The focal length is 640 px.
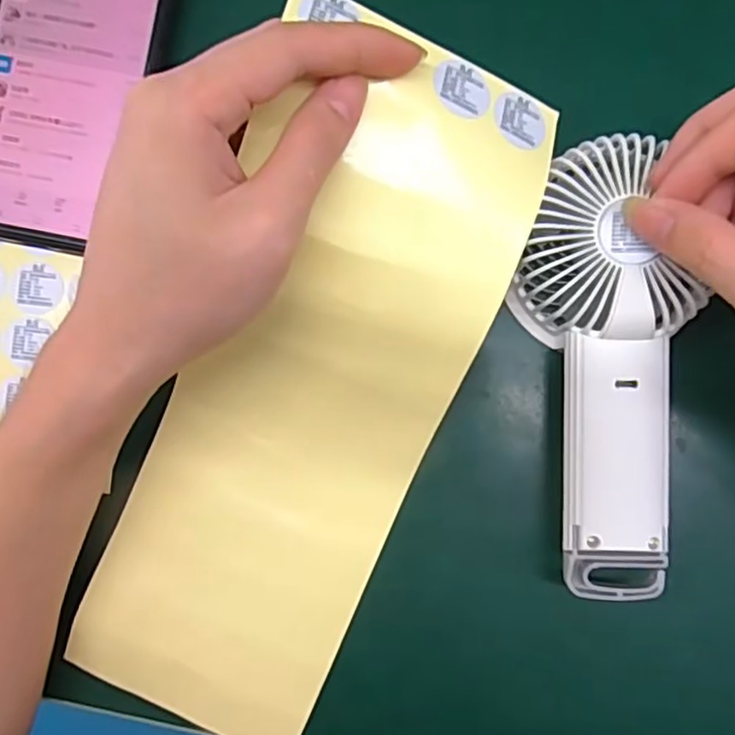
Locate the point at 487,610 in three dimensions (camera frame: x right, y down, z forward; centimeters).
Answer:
(5.3, 10.8, 28.1)

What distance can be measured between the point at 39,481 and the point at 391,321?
0.14m

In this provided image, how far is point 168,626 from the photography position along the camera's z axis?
0.911ft

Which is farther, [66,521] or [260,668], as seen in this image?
[260,668]

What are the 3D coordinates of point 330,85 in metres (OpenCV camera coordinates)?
(-0.012, -0.094, 0.220)

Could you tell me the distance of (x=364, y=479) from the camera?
0.898 feet

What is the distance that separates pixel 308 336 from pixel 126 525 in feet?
0.39

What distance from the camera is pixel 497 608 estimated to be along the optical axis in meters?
0.28

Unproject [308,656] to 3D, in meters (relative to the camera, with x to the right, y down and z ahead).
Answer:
(-0.025, 0.125, 0.274)

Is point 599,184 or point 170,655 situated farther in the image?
point 170,655

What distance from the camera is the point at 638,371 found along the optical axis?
24.4 centimetres

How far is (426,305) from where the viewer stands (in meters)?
0.25

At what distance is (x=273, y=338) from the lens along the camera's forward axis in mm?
261

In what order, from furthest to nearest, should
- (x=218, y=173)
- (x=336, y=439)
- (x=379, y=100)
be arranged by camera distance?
(x=336, y=439), (x=379, y=100), (x=218, y=173)

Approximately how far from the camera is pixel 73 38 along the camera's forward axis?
288mm

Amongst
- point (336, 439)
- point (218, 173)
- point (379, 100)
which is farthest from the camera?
point (336, 439)

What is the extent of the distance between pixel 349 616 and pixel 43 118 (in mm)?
256

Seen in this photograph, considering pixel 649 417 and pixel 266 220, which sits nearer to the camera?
pixel 266 220

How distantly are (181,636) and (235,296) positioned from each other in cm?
16.0

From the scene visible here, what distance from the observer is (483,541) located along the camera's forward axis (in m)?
0.28

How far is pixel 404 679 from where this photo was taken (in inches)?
10.95

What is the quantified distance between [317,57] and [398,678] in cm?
24.6

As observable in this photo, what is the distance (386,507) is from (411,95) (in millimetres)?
164
